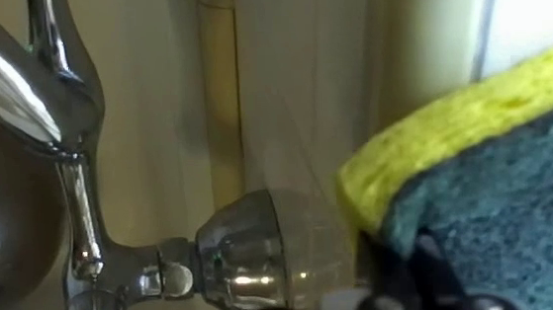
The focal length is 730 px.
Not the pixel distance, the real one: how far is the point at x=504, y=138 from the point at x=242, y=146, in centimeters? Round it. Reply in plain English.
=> Taking depth into account, the point at x=504, y=138 and the point at x=242, y=146 are 34 cm apart.
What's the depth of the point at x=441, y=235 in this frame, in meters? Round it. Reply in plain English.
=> The range from the camera to the point at x=441, y=235 is 0.16 m.
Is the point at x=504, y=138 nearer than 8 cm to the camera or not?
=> No.
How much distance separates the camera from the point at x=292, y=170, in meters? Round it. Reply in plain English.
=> The point at x=292, y=170 has a depth from the camera of 0.30 m.
